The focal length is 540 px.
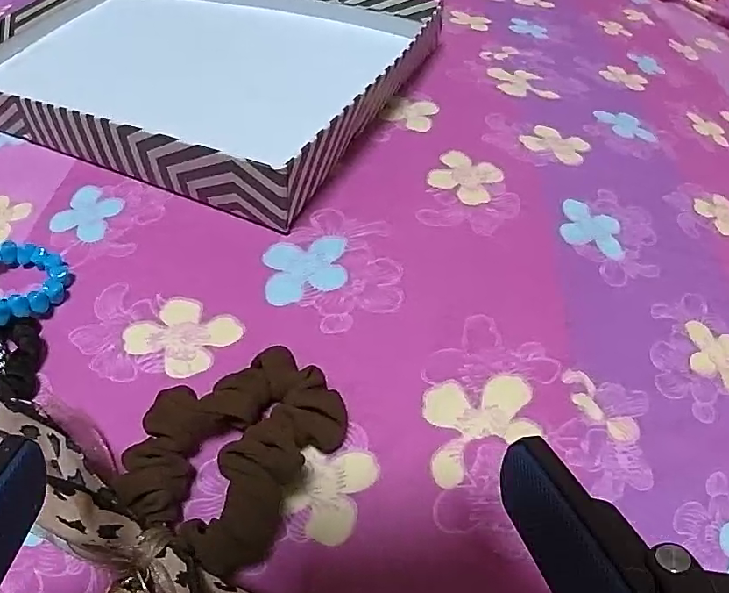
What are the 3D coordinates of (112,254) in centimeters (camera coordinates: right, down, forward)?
(-11.3, -1.9, 22.4)

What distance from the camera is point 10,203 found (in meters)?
0.242

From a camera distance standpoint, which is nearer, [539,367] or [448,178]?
[539,367]

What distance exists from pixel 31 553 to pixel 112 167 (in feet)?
0.644

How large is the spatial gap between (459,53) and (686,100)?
198mm

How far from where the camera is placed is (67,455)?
0.131 metres

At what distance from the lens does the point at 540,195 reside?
0.270 metres

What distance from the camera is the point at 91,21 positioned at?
0.390m

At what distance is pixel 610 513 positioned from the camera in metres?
0.083

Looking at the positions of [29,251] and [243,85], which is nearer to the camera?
[29,251]

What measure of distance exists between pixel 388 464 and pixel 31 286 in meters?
0.171

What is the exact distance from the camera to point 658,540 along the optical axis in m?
0.160

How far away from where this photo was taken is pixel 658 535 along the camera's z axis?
0.161m

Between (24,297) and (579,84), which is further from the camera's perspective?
(579,84)

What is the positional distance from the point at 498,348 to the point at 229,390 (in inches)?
4.10

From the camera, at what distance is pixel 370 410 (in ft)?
0.615

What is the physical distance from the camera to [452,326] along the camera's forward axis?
213 millimetres

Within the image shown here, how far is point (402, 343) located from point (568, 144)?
0.597 feet

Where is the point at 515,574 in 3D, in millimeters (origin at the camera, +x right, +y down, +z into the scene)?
(52, 88, 153)

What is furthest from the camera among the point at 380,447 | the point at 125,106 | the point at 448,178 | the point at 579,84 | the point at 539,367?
the point at 579,84

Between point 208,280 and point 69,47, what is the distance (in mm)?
294

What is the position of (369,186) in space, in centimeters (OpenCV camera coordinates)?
(0.3, -5.4, 26.3)

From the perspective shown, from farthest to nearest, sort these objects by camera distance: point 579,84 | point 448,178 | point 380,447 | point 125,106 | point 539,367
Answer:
point 579,84
point 125,106
point 448,178
point 539,367
point 380,447
